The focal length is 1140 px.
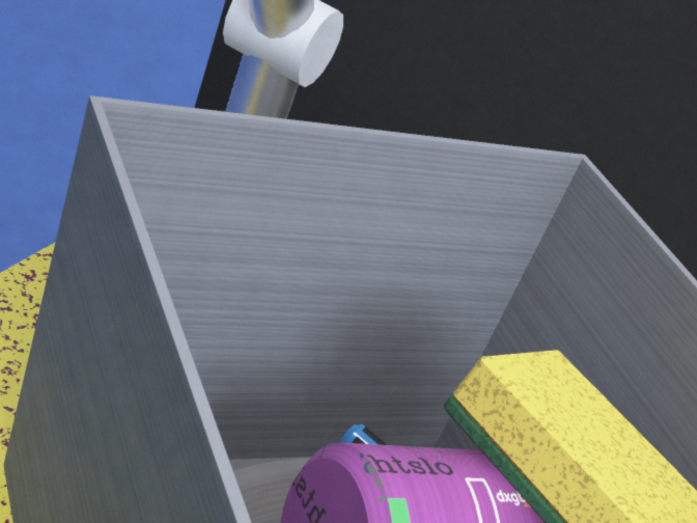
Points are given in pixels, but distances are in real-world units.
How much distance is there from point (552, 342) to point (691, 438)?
0.356 feet

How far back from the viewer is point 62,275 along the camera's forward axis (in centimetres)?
49.7

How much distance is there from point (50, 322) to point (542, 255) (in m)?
0.260

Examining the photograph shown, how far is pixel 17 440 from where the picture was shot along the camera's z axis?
22.12 inches

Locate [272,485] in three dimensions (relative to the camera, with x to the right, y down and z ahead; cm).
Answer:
(-3.8, 11.2, 57.3)

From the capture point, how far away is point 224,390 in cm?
60.4

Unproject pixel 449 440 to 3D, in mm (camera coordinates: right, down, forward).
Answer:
(61, 107, 685)

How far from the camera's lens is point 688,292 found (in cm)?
51.7

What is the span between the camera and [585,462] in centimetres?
42.7

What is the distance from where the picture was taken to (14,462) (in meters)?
0.566

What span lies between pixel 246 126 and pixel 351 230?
0.088m

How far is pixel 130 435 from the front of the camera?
1.310 feet

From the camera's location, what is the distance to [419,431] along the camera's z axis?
2.245ft

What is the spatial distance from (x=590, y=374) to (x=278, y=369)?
0.163m

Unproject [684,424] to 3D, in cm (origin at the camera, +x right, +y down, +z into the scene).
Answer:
(15.2, 7.4, 51.5)

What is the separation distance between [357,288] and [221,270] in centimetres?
7.8

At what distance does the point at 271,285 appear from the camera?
1.866 feet
